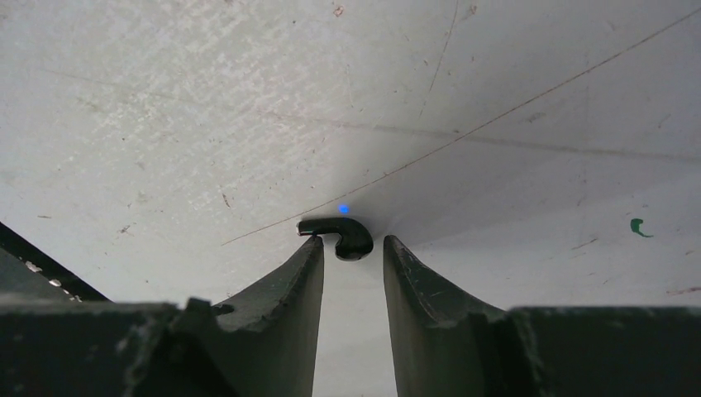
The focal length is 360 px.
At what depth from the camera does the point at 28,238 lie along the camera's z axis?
17.7 centimetres

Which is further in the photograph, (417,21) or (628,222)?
(628,222)

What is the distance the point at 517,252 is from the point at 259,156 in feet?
0.36

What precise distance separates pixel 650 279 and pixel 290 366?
153 millimetres

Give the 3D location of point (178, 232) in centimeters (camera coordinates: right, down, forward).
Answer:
(-8.0, 1.5, 16.2)

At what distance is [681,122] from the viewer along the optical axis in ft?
0.36

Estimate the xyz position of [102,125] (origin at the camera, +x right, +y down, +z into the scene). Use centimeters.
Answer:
(-9.4, -2.8, 13.3)

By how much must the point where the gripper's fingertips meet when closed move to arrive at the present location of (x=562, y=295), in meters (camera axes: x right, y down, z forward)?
(0.094, 0.025, 0.009)

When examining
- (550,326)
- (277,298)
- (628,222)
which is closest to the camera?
(550,326)

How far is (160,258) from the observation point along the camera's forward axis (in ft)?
0.57

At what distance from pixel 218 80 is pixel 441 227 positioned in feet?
0.32

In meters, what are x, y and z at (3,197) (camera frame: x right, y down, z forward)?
(-0.161, -0.001, 0.162)

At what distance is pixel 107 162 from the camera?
0.470 feet

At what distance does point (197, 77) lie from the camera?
0.12 metres

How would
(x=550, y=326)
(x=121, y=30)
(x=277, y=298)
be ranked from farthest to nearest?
1. (x=121, y=30)
2. (x=277, y=298)
3. (x=550, y=326)

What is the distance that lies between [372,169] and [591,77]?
2.88 inches

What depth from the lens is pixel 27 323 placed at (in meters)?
0.03

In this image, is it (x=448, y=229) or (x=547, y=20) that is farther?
(x=448, y=229)

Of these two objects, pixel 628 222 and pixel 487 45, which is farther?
pixel 628 222

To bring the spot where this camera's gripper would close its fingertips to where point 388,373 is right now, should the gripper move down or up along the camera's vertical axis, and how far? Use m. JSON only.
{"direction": "down", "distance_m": 0.087}

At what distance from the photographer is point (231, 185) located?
0.14m

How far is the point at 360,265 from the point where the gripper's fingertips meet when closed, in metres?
0.02

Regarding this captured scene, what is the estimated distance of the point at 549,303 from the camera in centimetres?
16.2

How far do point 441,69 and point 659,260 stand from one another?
120 mm

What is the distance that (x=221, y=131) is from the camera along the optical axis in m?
0.13

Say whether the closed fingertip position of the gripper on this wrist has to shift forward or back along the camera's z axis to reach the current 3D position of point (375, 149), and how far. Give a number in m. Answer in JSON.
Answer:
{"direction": "back", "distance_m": 0.023}

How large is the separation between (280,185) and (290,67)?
0.153ft
